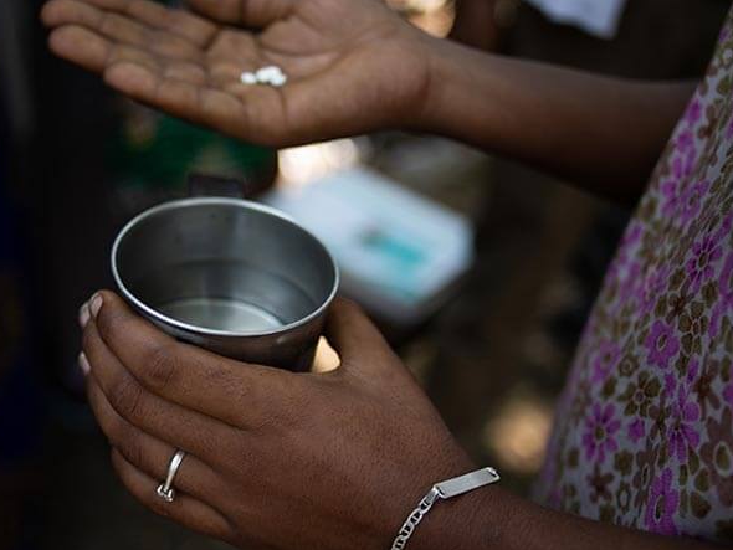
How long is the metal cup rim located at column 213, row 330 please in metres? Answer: Approximately 0.080 m
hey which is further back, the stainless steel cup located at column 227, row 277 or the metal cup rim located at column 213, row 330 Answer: The stainless steel cup
